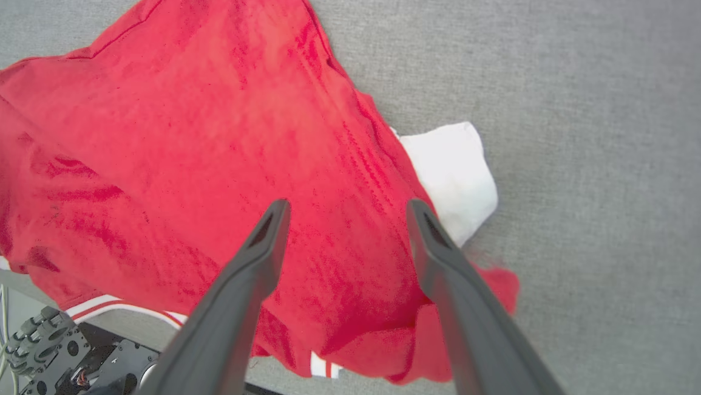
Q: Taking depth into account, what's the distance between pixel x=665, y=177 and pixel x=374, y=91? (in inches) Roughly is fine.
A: Roughly 6 inches in a straight line.
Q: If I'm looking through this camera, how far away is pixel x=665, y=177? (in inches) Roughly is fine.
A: About 6 inches from the camera.
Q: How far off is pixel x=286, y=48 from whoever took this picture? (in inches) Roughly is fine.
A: Around 7 inches.
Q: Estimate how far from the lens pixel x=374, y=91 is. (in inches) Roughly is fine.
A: I'd say 7 inches.
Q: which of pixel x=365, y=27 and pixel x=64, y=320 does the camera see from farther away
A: Pixel x=64, y=320, it's more distant.
